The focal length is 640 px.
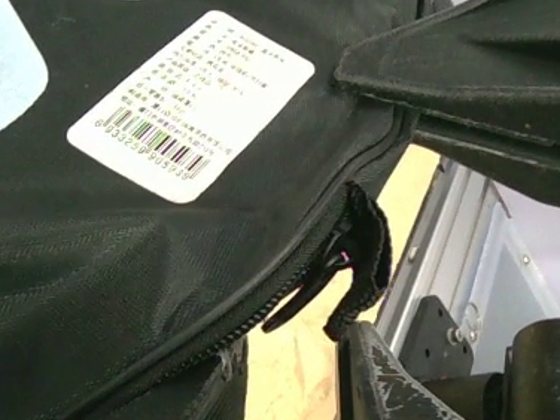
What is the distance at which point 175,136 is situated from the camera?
15.4 cm

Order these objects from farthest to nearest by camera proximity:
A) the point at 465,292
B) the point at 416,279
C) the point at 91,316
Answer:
the point at 465,292
the point at 416,279
the point at 91,316

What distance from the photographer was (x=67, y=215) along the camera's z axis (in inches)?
5.33

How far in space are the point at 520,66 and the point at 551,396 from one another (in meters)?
0.20

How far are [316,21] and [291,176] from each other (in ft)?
0.18

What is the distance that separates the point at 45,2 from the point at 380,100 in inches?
3.55

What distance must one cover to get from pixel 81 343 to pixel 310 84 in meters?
0.09

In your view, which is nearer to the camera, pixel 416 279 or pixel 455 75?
pixel 455 75

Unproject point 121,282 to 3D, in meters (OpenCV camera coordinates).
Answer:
(-0.030, 0.014, 0.124)

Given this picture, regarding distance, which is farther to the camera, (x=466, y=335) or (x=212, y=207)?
(x=466, y=335)

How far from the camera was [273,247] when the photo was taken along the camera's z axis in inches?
5.37

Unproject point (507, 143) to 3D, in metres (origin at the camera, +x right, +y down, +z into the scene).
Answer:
(0.063, -0.018, 0.174)

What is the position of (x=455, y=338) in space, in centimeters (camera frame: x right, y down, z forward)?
(13.2, 9.7, 46.9)

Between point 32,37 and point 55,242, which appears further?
point 32,37

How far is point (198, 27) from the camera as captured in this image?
0.17 metres

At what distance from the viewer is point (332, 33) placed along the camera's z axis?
183 millimetres

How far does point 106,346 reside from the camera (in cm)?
11.9

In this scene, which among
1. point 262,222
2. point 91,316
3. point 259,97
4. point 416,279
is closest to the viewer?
point 91,316

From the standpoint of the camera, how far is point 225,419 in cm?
10.2

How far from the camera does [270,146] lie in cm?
15.7

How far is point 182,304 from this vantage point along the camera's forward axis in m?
0.13

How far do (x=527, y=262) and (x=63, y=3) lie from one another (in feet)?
1.86
